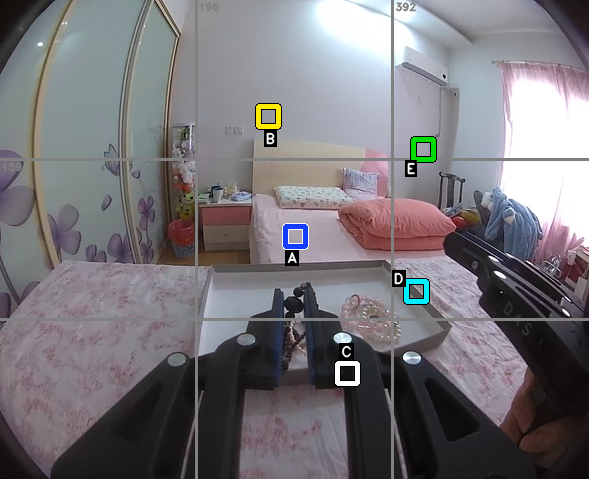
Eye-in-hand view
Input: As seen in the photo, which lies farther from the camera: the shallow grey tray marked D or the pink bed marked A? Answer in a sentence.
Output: Between the shallow grey tray marked D and the pink bed marked A, the one lying at greater depth is the pink bed.
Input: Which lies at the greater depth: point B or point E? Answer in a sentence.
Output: When point B and point E are compared by camera distance, the farther is point E.
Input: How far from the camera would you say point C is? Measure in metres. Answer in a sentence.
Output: From where the picture was taken, point C is about 0.06 meters away.
